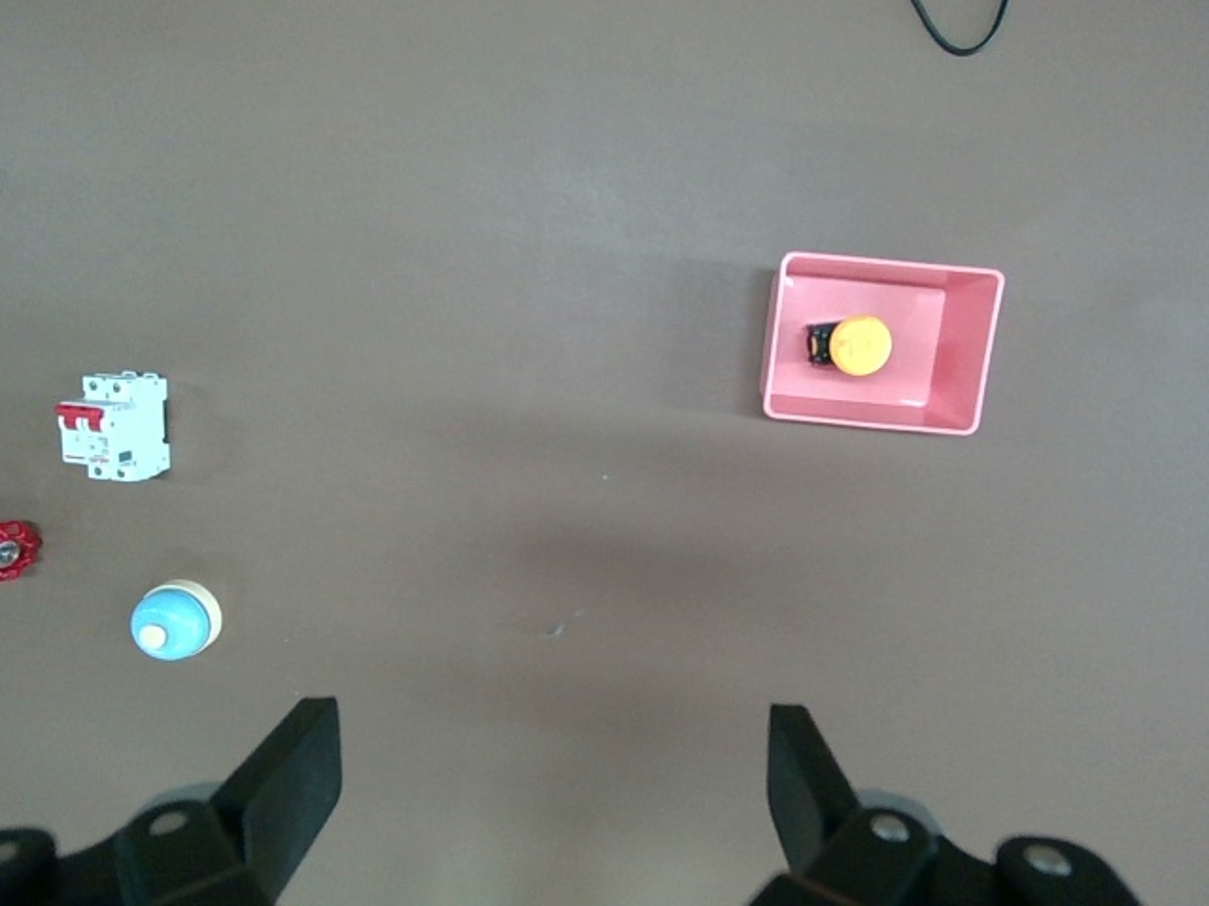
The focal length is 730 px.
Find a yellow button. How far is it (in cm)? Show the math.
Position in the image: (858, 338)
Opposite edges: (830, 345), (890, 345)
Apparent span = 890 - 830 = 60 px
Actual span ~ 3.8 cm
Distance = focal length * actual span / apparent span = 730 * 3.8 / 60 = 46.2 cm
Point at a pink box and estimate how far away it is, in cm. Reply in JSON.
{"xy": [937, 310], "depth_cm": 54.0}
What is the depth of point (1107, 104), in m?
0.511
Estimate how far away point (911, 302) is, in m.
0.539
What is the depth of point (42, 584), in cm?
60.8
